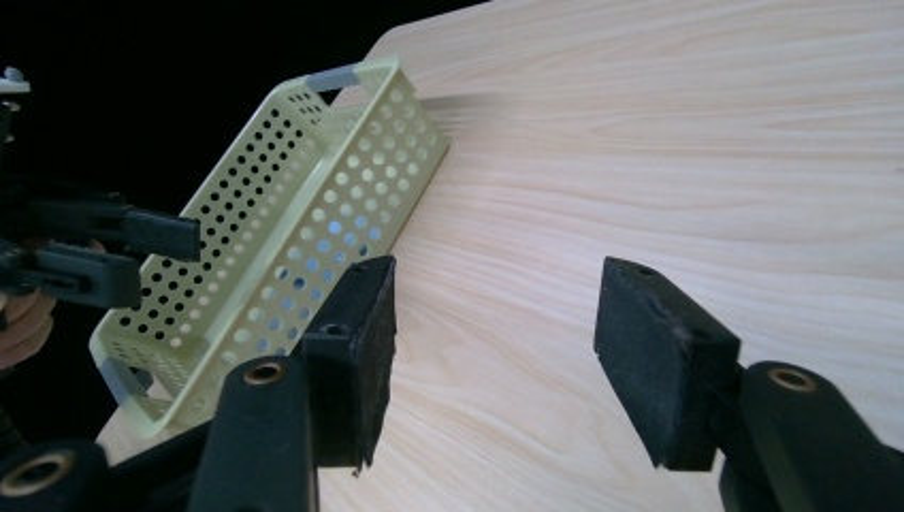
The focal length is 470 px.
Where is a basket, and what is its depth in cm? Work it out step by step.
Position in the image: (337, 163)
Opposite edges: (135, 430), (401, 75)
Size in pixels = sqrt((401 - 135)^2 + (430 - 75)^2) = 444 px
Real size ≈ 28.3 cm
Distance = focal length * real size / size in pixels = 470 * 28.3 / 444 = 30.0 cm
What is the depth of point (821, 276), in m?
0.188
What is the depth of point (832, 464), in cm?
5.0
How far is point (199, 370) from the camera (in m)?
0.265
